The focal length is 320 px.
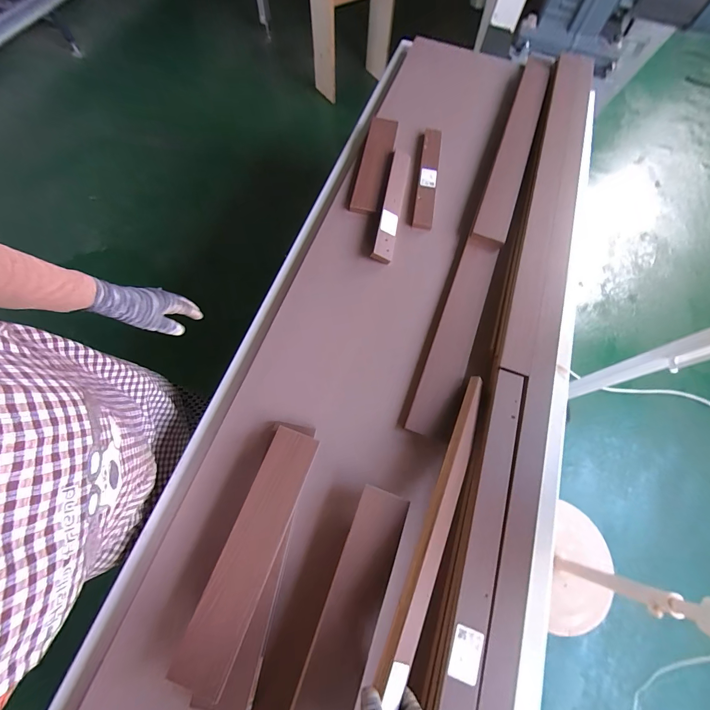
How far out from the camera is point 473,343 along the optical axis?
0.680 metres

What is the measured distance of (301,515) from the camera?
0.571 metres

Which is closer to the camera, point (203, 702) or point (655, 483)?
point (203, 702)

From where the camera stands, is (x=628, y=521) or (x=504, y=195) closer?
(x=504, y=195)

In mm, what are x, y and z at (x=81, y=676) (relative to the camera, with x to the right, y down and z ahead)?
(-401, 473, 470)

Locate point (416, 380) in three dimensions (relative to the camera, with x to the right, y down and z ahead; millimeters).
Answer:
(129, 53, 671)

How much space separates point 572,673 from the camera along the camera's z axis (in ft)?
3.559

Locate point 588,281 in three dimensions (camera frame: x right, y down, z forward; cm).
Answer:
(123.2, -38.9, 168.4)

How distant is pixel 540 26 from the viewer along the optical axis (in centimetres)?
136.0

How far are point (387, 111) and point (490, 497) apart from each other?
1054mm

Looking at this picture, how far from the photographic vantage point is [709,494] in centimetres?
130.2

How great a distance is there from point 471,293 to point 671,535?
1.410 metres

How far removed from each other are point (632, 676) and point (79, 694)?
159.2 centimetres

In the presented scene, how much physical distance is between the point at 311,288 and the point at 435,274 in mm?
297

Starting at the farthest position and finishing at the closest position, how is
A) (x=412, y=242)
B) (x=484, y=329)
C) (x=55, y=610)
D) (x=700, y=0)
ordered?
(x=700, y=0) → (x=412, y=242) → (x=484, y=329) → (x=55, y=610)

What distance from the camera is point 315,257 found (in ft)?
2.553

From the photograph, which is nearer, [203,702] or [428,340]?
[203,702]

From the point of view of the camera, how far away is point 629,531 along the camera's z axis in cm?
126.0

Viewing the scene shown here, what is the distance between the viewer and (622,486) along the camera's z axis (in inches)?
52.59

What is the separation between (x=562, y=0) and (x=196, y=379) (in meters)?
2.044

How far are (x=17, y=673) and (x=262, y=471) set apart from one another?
329mm

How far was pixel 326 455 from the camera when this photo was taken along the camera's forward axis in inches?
25.10

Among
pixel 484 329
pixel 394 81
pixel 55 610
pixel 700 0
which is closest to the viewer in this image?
pixel 55 610
